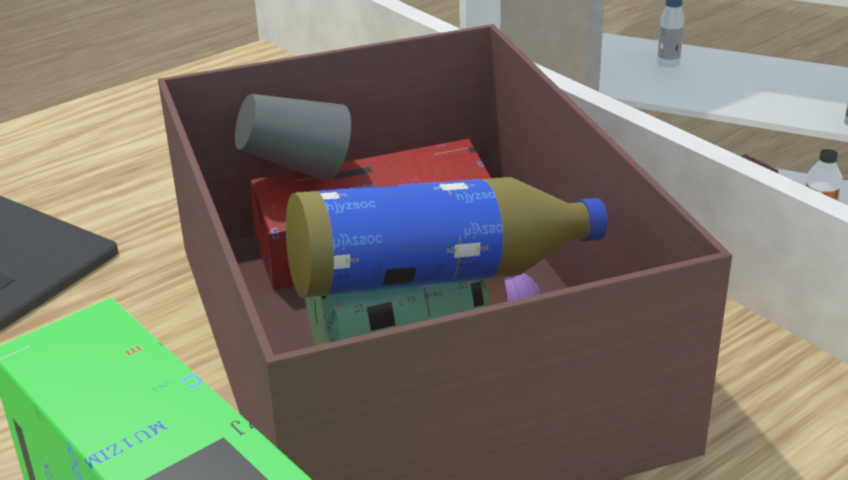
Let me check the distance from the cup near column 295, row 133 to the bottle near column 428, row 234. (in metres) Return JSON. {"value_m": 0.230}
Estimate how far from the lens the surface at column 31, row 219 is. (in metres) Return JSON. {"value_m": 1.123}
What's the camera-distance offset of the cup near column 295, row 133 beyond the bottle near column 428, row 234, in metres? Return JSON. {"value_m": 0.187}
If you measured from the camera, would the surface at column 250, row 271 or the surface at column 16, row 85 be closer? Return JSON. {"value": "surface at column 250, row 271"}
